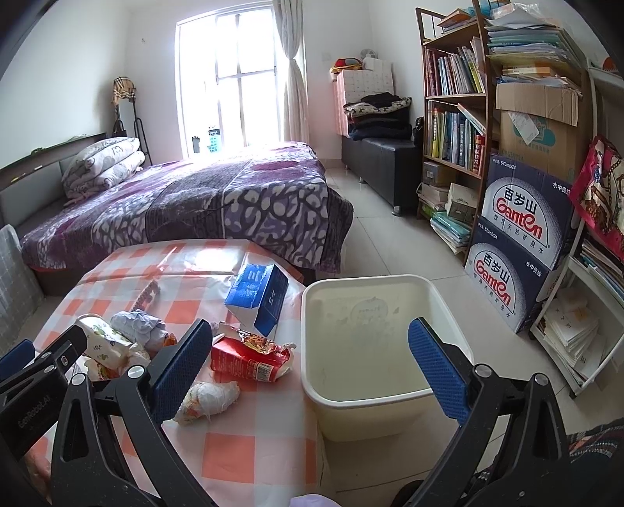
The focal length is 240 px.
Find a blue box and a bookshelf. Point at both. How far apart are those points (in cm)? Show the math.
Blue box: pixel (254, 300), depth ~ 31.7 cm
Bookshelf: pixel (449, 101), depth ~ 76.5 cm
Difference in the image plane ~ 99.9 cm
Depth difference = 76.5 - 31.7 = 44.8 cm
Total distance = sqrt(difference in the image plane**2 + depth difference**2) = sqrt(99.9**2 + 44.8**2) = 109.5 cm
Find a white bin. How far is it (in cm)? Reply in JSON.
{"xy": [362, 379], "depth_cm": 44.5}
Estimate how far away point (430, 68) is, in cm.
77.3
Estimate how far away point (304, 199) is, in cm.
58.7
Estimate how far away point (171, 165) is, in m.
1.538
